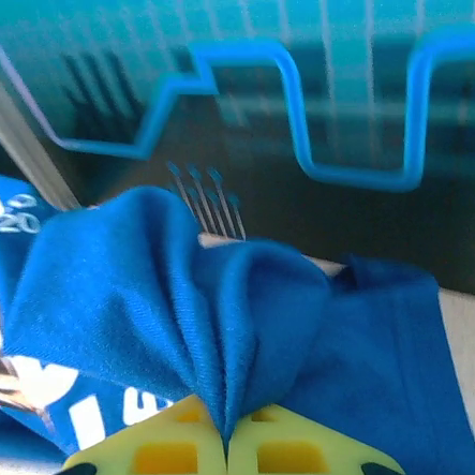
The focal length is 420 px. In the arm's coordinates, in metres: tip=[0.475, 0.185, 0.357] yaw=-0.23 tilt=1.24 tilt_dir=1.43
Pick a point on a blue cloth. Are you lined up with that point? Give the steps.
Blue cloth: pixel (114, 295)
Spot straight below the gripper: (227, 417)
Offset right in the image ~ -0.017 m
Offset up in the image ~ 0.016 m
Image right, in the arm's axes = (cos(yaw), sin(yaw)) = (cos(-0.23), sin(-0.23)) = (0.974, -0.228)
Image up, in the arm's axes = (-sin(yaw), cos(yaw)) = (0.228, 0.974)
Move = offset right * image right + offset up * image up = -0.017 * (0.974, -0.228) + 0.016 * (0.228, 0.974) = (-0.013, 0.019) m
Target = tip + move = (0.475, 0.185) + (-0.013, 0.019) = (0.462, 0.204) m
Length of the move = sqrt((-0.013)**2 + 0.019**2) = 0.023 m
Lined up (within 0.02 m)? 0.023 >= 0.02, so no
